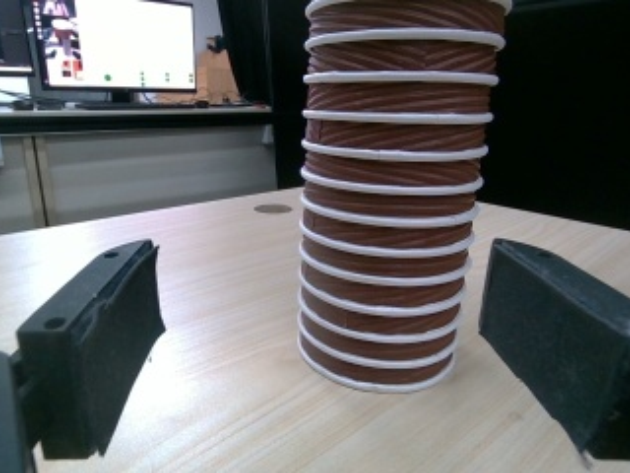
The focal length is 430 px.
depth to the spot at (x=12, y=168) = 1.173m
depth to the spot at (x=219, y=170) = 1.615m
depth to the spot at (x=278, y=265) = 0.366m
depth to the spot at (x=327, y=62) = 0.181m
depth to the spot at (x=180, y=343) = 0.242m
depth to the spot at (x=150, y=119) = 1.301m
